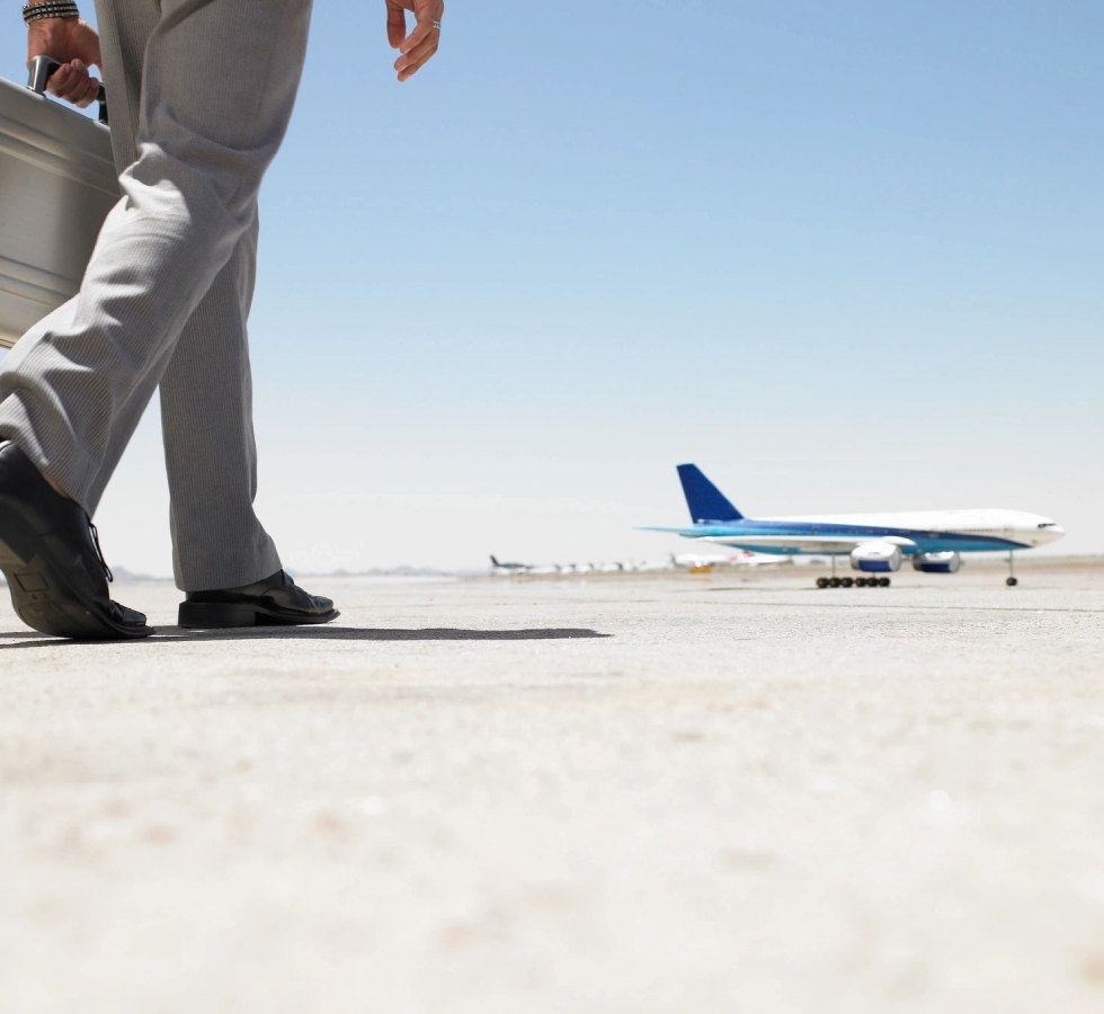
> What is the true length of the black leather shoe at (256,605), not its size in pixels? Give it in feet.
0.9 ft
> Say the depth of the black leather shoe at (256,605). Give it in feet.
9.9 ft
